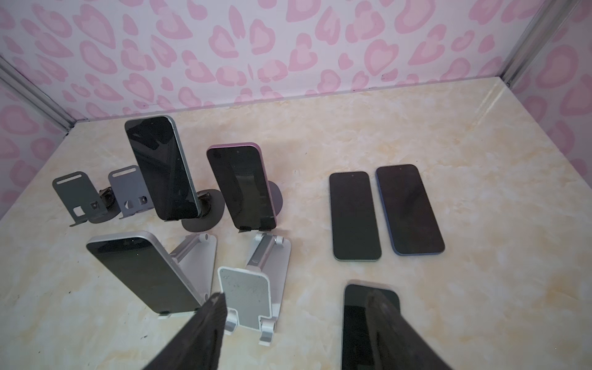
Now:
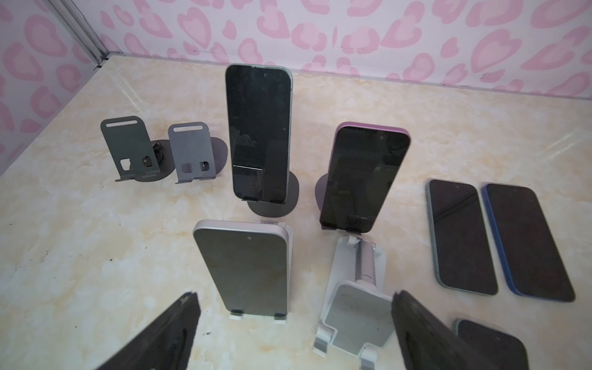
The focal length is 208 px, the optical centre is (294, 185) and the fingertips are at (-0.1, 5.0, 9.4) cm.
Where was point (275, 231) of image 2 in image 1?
[140, 234]
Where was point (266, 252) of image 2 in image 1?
[144, 253]
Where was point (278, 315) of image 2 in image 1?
[197, 309]
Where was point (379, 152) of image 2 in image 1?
[243, 163]
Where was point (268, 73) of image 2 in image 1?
[154, 122]
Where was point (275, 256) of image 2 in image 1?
[152, 256]
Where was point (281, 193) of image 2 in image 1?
[193, 209]
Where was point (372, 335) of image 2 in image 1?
[259, 307]
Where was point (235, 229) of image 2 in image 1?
[112, 239]
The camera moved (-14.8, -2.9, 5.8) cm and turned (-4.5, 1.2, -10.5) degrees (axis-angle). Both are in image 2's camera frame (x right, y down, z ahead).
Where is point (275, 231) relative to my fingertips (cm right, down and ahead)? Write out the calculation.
Same point in image 1: (140, 234)
Lens distortion: small
Corrected for the turn = (140, 234) rotated by (4.5, -1.2, 10.5) degrees = (130, 189)
Parallax in x = 130 - 275 = -145 px
Pixels from centre = 130 - 294 = -164 px
Depth = (focal length * move right - pixels from centre * move ahead) / parallax = (208 * (-14.8) - (-164) * 5.8) / (-145) = (-3078.4 - (-951.2)) / (-145) = -2127.2 / (-145) = 14.7 cm
Right of the camera: about -1.3 cm
Down from the camera: about 3.0 cm
From the fingertips = (right, down, depth) - fingertips = (-1.3, 3.0, 14.7) - (-0.1, 5.0, 9.4) = (-1.2, -2.0, 5.3) cm
Between the fingers? no
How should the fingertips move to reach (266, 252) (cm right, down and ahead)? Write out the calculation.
Same point in image 1: (144, 253)
Lens distortion: small
Corrected for the turn = (144, 253) rotated by (4.5, -1.2, 10.5) degrees = (132, 208)
Parallax in x = 132 - 266 = -134 px
Pixels from centre = 132 - 294 = -162 px
Depth = (focal length * move right - pixels from centre * move ahead) / parallax = (208 * (-14.8) - (-162) * 5.8) / (-134) = (-3078.4 - (-939.6)) / (-134) = -2138.8 / (-134) = 16.0 cm
Right of the camera: about -2.2 cm
Down from the camera: about 4.8 cm
From the fingertips = (right, down, depth) - fingertips = (-2.2, 4.8, 16.0) - (-0.1, 5.0, 9.4) = (-2.1, -0.2, 6.6) cm
Between the fingers? no
